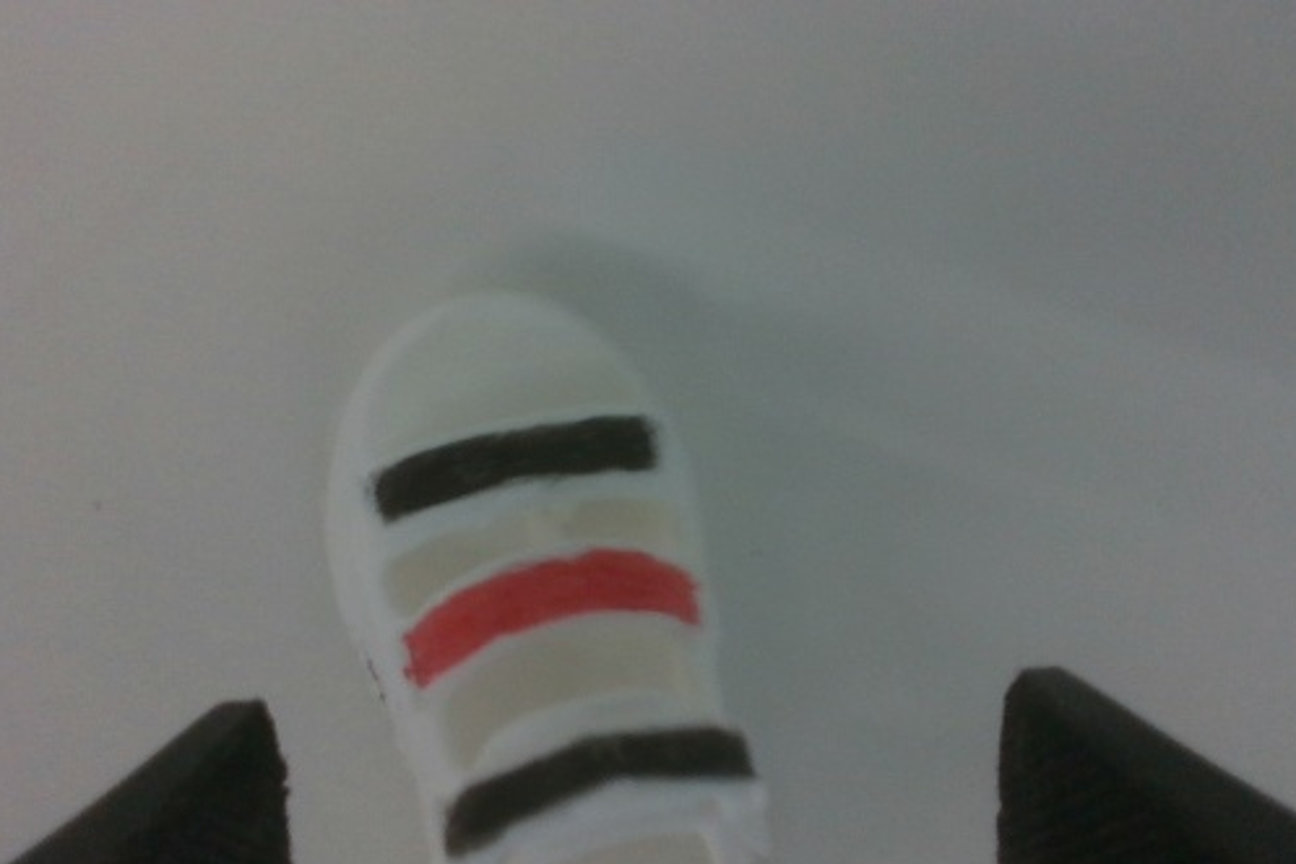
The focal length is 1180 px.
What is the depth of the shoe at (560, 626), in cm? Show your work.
True size ≈ 5.0 cm
Opposite edges: (371, 670), (706, 593)
Size in the image = √((706 − 371)² + (670 − 593)²) = 344 px
Depth = focal length × true size ÷ size in the image = 1180 × 5.0 ÷ 344 = 17.2 cm
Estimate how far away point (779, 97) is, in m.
0.22
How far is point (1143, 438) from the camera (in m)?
0.23
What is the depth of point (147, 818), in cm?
9.1
